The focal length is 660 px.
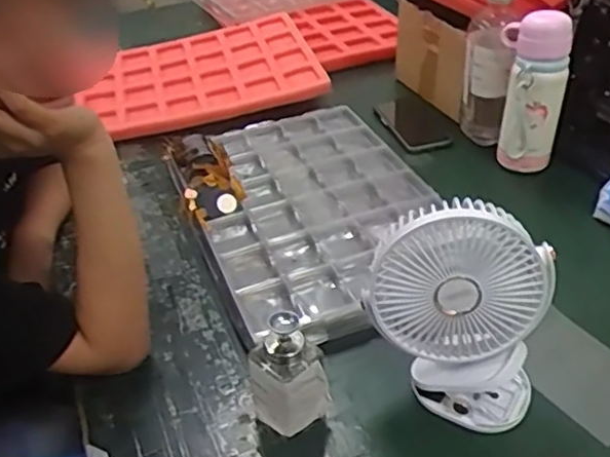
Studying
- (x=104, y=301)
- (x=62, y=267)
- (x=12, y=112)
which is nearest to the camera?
(x=12, y=112)

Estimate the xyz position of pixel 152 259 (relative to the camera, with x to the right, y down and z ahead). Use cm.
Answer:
(-19.0, 3.8, 81.8)

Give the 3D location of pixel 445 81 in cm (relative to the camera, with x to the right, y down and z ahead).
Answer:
(24.5, -25.6, 114.8)

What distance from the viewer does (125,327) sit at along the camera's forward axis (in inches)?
28.18

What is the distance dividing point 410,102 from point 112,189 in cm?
68.9

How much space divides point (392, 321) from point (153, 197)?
46.8cm

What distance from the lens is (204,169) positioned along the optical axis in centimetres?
89.3

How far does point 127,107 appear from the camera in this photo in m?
1.11

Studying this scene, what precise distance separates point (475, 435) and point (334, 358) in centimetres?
15.7

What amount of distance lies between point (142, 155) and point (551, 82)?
60.6 cm

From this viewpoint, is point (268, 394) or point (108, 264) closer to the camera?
point (268, 394)

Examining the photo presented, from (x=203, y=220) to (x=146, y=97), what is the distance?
411 mm

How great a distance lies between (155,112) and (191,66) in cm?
18.4

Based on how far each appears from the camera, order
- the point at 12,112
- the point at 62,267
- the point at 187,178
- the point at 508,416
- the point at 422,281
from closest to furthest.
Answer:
the point at 12,112 < the point at 422,281 < the point at 508,416 < the point at 62,267 < the point at 187,178

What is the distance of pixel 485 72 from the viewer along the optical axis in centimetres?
93.1

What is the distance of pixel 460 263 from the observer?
57.1 centimetres

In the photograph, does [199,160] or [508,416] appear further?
[199,160]

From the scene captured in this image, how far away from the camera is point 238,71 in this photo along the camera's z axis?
119.6 cm

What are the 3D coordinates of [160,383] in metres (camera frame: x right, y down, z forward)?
(-0.146, 0.157, 0.665)

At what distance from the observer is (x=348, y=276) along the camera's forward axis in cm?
76.6

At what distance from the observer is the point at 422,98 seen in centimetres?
117.1

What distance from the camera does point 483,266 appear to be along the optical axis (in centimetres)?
56.4

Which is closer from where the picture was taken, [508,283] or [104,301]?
[508,283]
